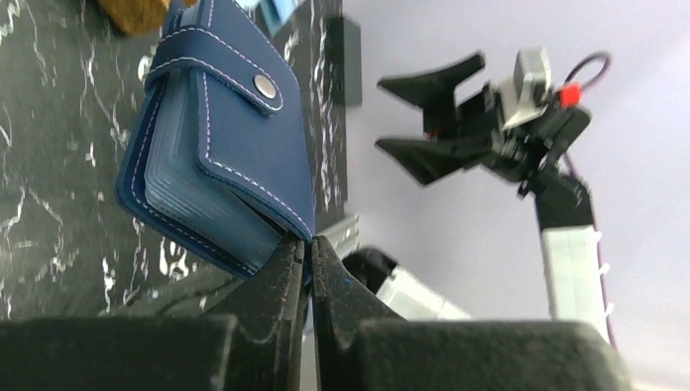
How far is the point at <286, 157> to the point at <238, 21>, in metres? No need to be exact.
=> 0.06 metres
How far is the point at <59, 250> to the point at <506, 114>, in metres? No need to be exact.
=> 0.44 metres
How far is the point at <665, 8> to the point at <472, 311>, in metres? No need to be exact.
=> 0.62 metres
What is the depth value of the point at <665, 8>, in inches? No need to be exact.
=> 28 inches
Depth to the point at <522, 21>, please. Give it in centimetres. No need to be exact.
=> 78 centimetres
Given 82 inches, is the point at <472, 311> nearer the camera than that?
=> yes
